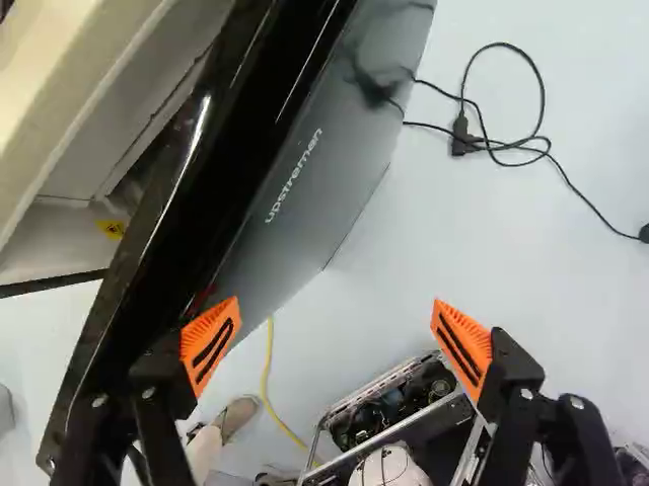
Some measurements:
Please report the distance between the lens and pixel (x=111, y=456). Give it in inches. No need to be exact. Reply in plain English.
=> Around 4 in.
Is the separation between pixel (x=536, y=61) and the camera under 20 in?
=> No.
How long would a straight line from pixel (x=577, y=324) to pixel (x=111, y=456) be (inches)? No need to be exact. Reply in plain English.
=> Somewhere around 48 in.
